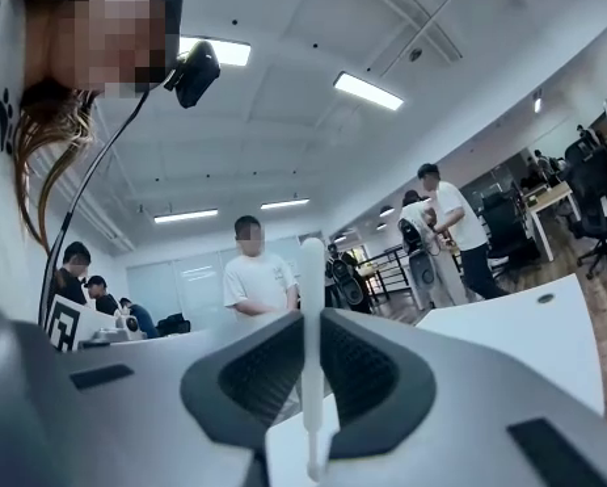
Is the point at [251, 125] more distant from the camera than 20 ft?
nope
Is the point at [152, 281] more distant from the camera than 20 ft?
nope
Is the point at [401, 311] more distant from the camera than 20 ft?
nope
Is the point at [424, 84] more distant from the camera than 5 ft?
yep
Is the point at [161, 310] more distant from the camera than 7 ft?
yep
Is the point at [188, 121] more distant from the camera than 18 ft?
nope
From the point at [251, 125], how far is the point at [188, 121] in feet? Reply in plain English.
Approximately 3.5 ft.
